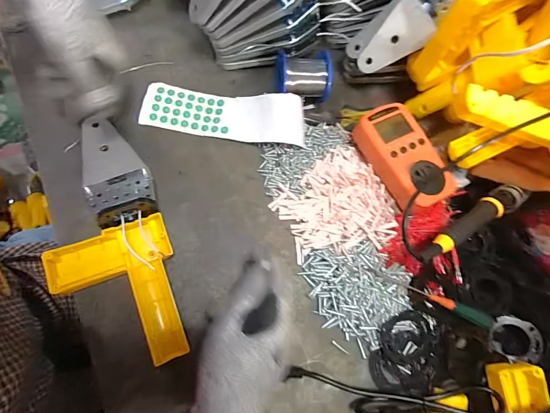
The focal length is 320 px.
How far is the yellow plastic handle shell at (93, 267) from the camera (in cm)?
32.7
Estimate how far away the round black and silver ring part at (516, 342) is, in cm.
36.0
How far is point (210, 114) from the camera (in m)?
0.39
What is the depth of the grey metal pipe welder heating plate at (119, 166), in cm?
35.5
